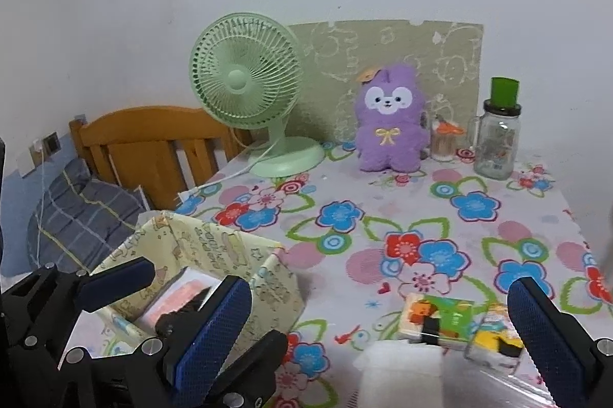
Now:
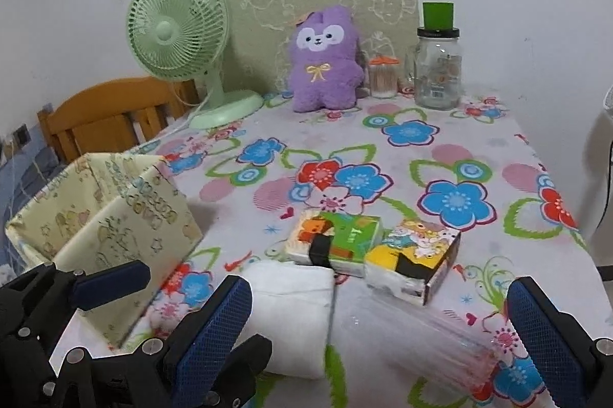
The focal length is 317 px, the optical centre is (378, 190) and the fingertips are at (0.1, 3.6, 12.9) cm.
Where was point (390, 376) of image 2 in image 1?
out of view
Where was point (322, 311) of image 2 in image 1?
[437, 381]
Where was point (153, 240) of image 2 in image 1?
[273, 320]
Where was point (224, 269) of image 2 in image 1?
[335, 341]
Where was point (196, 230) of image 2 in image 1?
[300, 303]
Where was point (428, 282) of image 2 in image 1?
[519, 359]
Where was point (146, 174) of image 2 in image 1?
[268, 262]
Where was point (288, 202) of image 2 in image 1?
[382, 277]
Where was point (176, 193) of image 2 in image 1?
[290, 275]
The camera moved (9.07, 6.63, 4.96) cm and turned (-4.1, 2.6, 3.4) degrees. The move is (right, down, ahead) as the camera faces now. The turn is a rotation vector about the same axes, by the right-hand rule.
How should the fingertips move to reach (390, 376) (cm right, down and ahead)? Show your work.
In image 1: out of view, so can't triangulate
Depth ≈ 17.8 cm
Right of the camera ≈ 0.8 cm
Down from the camera ≈ 12.0 cm
From the fingertips = (right, down, depth) - fingertips = (0.8, 12.0, 17.8) - (0.1, 3.6, 12.9) = (0.7, 8.4, 4.9) cm
Would closing now pinch that exact spot? no
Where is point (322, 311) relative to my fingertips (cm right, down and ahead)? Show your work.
In image 1: (437, 381)
Lens distortion: too large to triangulate
Depth ≈ 20.3 cm
Right of the camera ≈ -3.8 cm
Down from the camera ≈ 8.3 cm
From the fingertips = (right, down, depth) - fingertips = (-3.8, 8.3, 20.3) - (0.1, 3.6, 12.9) = (-3.9, 4.7, 7.4) cm
Would closing now pinch that exact spot? no
